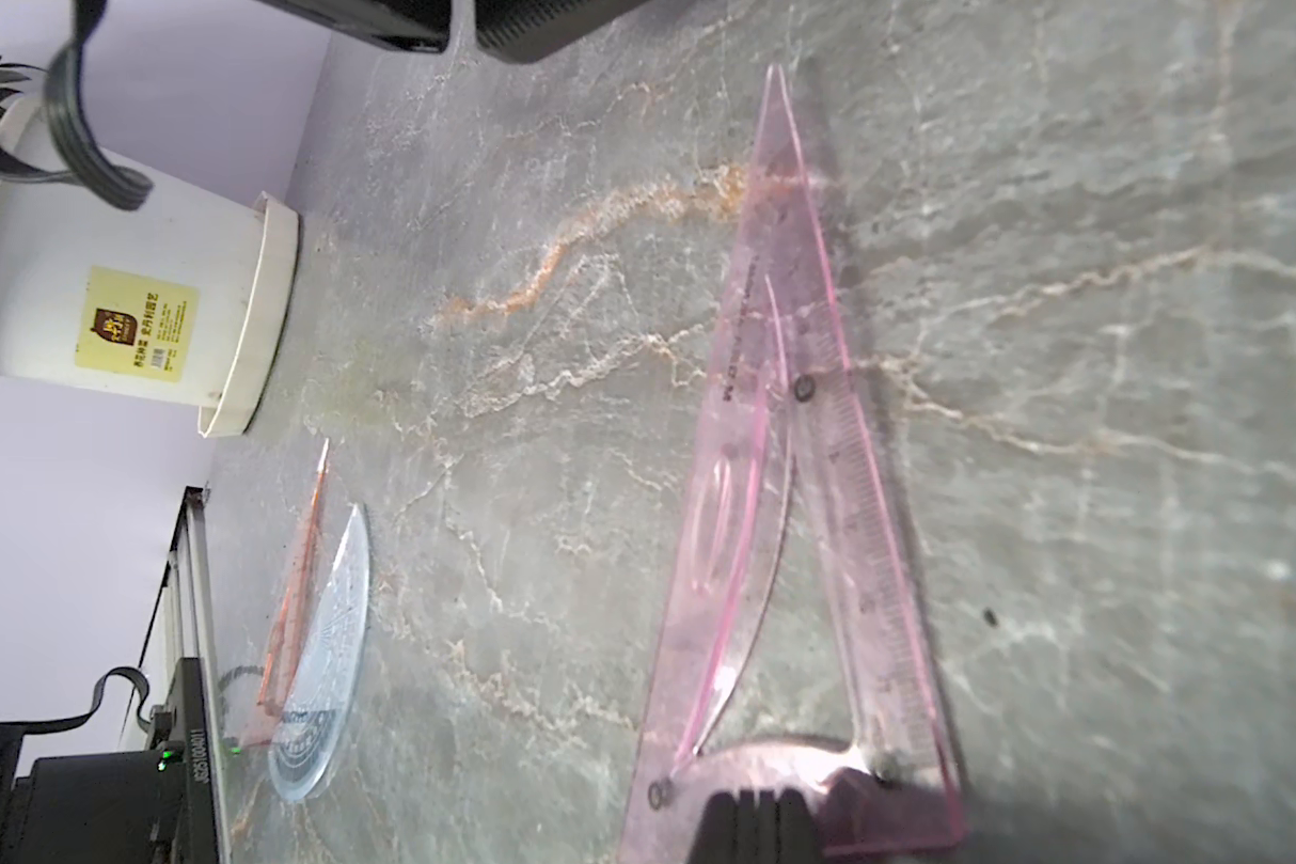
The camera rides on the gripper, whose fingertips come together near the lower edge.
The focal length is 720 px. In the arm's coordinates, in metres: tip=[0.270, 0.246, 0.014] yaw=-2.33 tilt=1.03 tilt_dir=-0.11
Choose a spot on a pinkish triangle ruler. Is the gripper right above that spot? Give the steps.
Pinkish triangle ruler: at (816, 497)
Going straight down, the gripper lands at: (803, 828)
Error right in the picture ≈ 0.004 m
Error up in the picture ≈ 0.044 m
Picture right, in the arm's axes = (cos(yaw), sin(yaw)) = (cos(-2.33), sin(-2.33)) = (-0.688, -0.725)
Picture up, in the arm's axes = (-sin(yaw), cos(yaw)) = (0.725, -0.688)
Move = error right * picture right + error up * picture up = 0.004 * (-0.688, -0.725) + 0.044 * (0.725, -0.688) = (0.029, -0.033) m
Goal = tip + move = (0.270, 0.246) + (0.029, -0.033) = (0.299, 0.213) m
Distance to move = sqrt(0.029^2 + (-0.033)^2) = 0.044 m
Lined up (within 0.02 m)? 0.044 >= 0.02, so no
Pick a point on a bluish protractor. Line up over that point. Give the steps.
Bluish protractor: at (332, 650)
Going straight down, the gripper lands at: (803, 828)
Error right in the picture ≈ -0.225 m
Error up in the picture ≈ 0.022 m
Picture right, in the arm's axes = (cos(yaw), sin(yaw)) = (cos(-2.33), sin(-2.33)) = (-0.688, -0.725)
Picture up, in the arm's axes = (-sin(yaw), cos(yaw)) = (0.725, -0.688)
Move = error right * picture right + error up * picture up = -0.225 * (-0.688, -0.725) + 0.022 * (0.725, -0.688) = (0.171, 0.148) m
Goal = tip + move = (0.270, 0.246) + (0.171, 0.148) = (0.441, 0.394) m
Distance to move = sqrt(0.171^2 + 0.148^2) = 0.226 m
Already lined up (within 0.02 m)? 0.226 >= 0.02, so no
